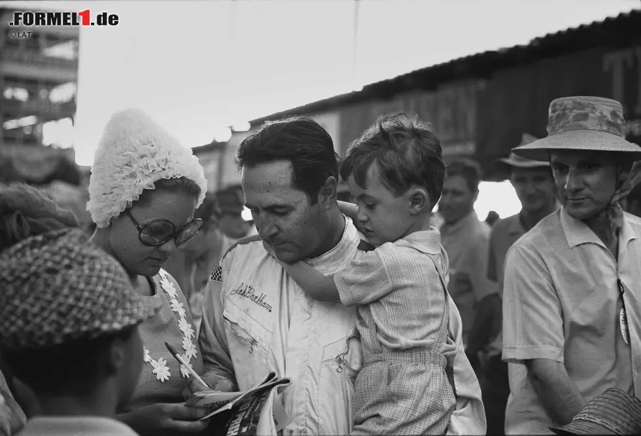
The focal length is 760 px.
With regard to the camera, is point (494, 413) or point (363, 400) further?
point (494, 413)

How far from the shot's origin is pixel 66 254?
183cm

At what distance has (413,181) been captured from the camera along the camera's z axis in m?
3.10

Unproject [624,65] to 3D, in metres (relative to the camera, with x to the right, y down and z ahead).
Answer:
(3.33, -1.67, 8.28)

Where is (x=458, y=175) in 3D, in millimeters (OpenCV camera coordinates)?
(1292, -396, 7102)

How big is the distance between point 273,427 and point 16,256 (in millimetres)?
1187

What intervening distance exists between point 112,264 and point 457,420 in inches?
61.4

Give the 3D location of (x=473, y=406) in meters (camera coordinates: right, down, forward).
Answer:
(0.60, 0.74, 2.97)

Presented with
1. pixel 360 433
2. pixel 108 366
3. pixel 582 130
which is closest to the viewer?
pixel 108 366

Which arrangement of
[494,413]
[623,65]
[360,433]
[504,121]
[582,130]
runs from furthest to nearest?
[504,121] > [623,65] > [494,413] > [582,130] > [360,433]

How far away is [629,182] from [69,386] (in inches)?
124

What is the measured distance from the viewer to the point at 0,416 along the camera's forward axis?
272 cm

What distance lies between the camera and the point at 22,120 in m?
25.4

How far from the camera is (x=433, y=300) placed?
291 cm

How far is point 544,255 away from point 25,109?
24.5 m

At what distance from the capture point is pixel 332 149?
3.23 m

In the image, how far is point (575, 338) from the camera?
12.0ft

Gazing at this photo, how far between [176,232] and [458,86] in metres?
8.90

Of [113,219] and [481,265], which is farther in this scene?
[481,265]

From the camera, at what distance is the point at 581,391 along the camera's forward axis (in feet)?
11.8

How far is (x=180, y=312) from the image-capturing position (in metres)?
3.20

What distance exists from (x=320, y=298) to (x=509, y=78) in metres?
8.19

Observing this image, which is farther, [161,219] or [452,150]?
[452,150]
